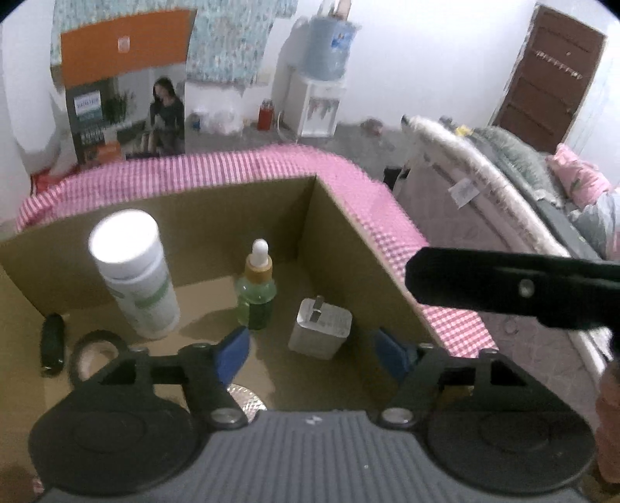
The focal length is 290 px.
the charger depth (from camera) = 21.8 cm
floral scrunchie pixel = No floral scrunchie visible
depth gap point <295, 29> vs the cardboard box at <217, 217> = 101.8 cm
